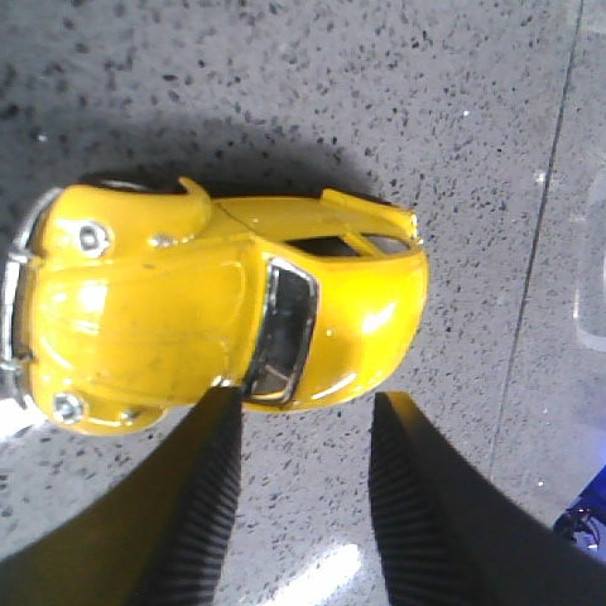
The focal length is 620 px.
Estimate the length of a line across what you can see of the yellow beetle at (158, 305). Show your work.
Physical size ~ 8.3 cm
Edges: (1, 313), (425, 292)
Size in the image = sqrt((425 - 1)**2 + (313 - 292)**2) = 425 px
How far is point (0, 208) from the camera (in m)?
0.098
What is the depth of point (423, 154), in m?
0.176
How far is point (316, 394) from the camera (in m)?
0.124
